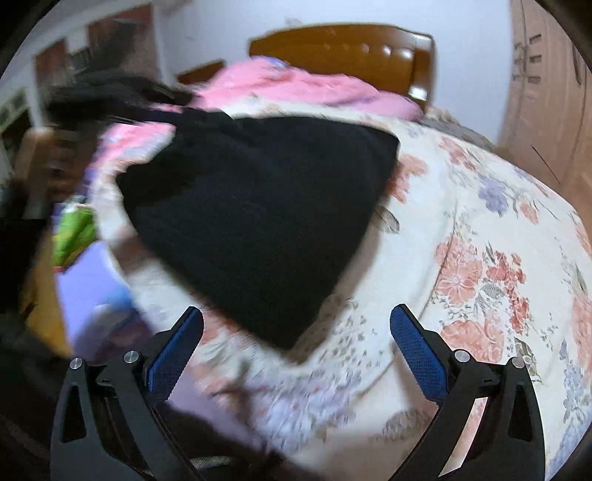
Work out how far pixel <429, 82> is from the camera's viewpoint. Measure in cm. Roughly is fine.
The depth is 108 cm.

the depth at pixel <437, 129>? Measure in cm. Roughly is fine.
The camera is 106 cm from pixel <437, 129>.

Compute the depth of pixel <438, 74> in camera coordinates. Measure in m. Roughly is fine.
It's 1.04 m away.

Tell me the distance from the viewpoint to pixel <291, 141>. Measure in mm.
The camera is 229 mm from pixel <291, 141>.

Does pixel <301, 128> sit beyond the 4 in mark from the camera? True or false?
true

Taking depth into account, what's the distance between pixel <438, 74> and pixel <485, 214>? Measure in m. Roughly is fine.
Looks like 1.64 m.

